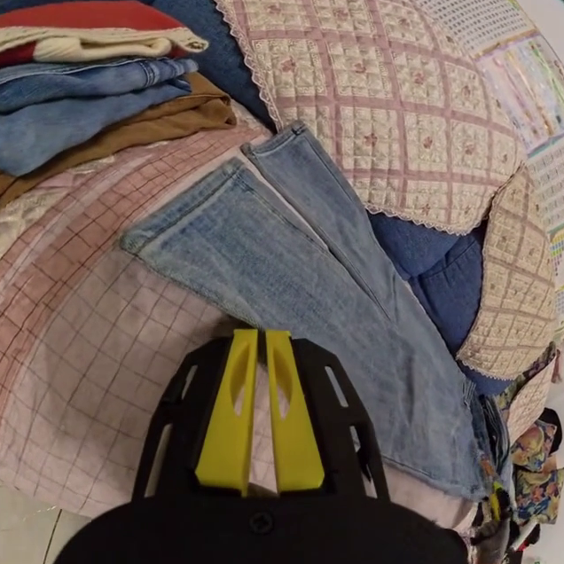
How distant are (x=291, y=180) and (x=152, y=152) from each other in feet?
0.895

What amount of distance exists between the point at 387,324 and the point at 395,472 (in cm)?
28.3

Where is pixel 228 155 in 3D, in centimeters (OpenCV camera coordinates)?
(-7.9, -20.0, 36.7)

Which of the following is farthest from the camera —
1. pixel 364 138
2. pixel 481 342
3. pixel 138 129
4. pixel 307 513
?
pixel 481 342

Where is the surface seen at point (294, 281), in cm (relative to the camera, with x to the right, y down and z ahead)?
(1.7, -0.1, 32.7)

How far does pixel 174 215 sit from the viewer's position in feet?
0.785

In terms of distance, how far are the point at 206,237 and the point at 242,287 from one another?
67 millimetres

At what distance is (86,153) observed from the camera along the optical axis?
0.675ft

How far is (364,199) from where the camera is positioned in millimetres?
629

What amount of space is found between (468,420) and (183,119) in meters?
1.285

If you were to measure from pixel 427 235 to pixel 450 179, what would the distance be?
180mm

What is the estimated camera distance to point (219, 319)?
0.744 feet

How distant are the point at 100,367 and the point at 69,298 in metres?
0.056

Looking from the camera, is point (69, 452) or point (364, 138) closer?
point (69, 452)

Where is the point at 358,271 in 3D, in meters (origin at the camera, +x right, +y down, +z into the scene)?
(0.150, -0.023, 0.482)

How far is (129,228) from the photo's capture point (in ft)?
0.661

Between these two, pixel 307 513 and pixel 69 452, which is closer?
pixel 307 513

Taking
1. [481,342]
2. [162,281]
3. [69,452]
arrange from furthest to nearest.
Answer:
[481,342]
[162,281]
[69,452]

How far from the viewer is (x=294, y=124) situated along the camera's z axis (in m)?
0.535

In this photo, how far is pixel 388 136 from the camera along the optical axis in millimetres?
544

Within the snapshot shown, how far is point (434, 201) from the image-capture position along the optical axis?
62.5cm

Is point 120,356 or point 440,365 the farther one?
point 440,365

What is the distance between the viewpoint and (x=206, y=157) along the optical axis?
32.9 cm
